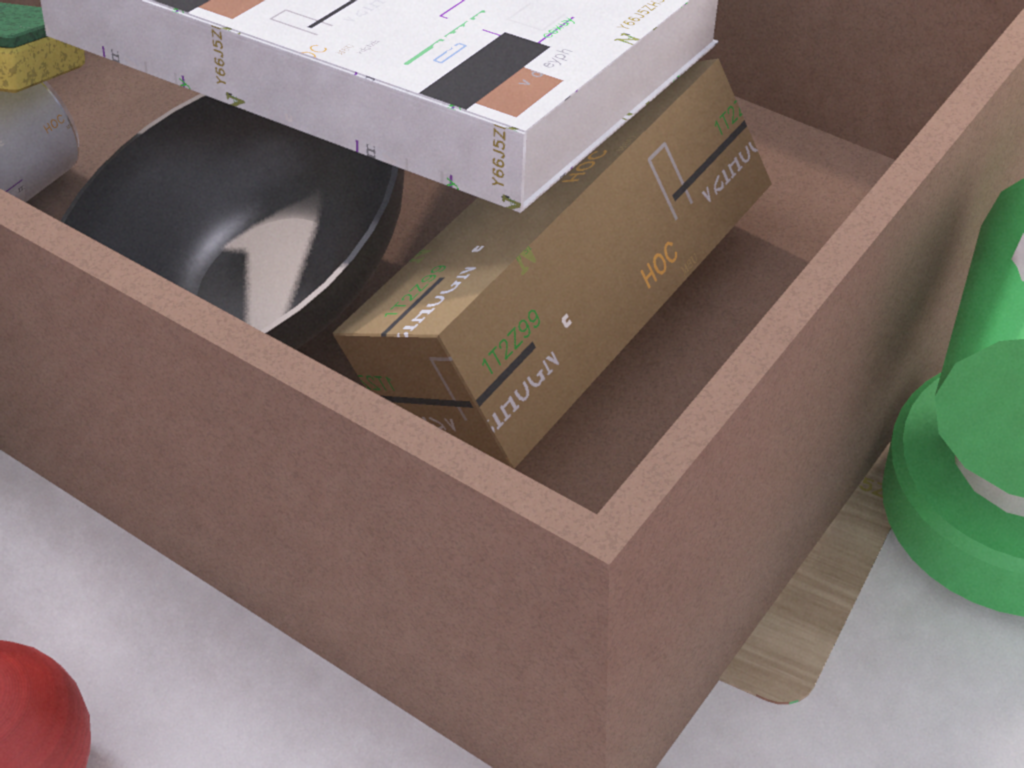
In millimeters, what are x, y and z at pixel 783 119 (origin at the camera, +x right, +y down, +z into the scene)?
(141, -138, 824)

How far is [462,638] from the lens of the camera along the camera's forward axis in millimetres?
529

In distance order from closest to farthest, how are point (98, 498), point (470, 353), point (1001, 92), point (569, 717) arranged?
point (569, 717)
point (1001, 92)
point (470, 353)
point (98, 498)

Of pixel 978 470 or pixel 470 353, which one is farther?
pixel 470 353

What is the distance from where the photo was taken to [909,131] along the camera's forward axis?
78.2 cm

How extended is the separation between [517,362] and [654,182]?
4.39 inches

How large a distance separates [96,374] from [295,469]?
10.0 centimetres

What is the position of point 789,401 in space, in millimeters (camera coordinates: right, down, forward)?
(91, 6, 520)

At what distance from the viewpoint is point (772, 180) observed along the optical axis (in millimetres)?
792

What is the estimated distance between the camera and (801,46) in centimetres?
78.9

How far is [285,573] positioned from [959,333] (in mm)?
260

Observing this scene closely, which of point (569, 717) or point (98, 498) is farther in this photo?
point (98, 498)

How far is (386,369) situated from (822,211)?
25.5cm

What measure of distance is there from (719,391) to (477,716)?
0.162 m

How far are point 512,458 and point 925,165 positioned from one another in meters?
0.197

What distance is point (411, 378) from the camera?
25.01 inches

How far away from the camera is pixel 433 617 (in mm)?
532

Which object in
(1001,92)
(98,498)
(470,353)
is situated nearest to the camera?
(1001,92)

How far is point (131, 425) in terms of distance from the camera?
1.922 feet

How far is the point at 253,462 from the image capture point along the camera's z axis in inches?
21.27

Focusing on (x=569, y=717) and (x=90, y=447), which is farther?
(x=90, y=447)

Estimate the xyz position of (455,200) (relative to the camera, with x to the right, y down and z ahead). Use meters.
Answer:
(-0.028, -0.092, 0.791)

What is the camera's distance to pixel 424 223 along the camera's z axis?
0.780m
